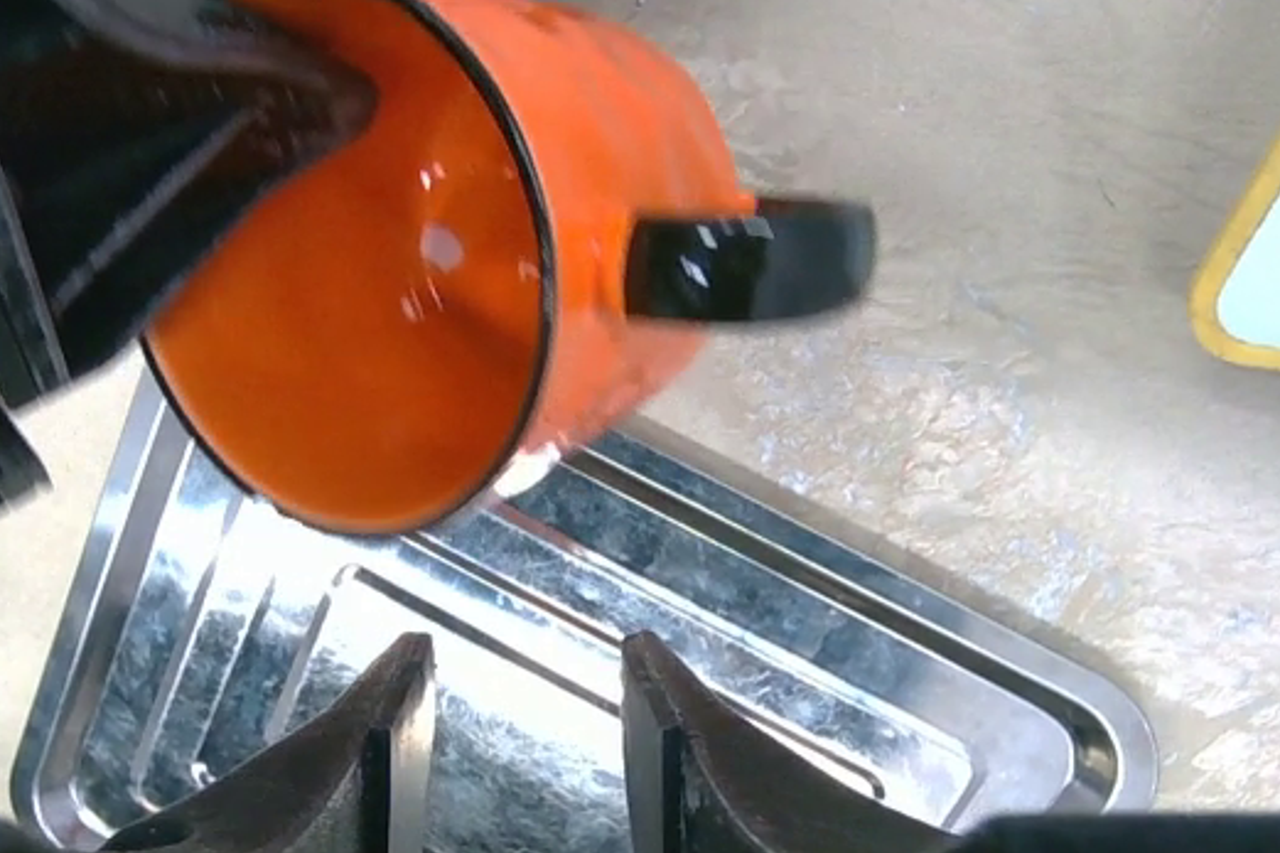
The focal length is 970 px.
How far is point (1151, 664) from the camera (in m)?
0.292
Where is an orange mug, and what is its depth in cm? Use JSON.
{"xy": [450, 301], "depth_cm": 21.4}
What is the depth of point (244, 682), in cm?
35.6
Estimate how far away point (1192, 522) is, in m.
0.280
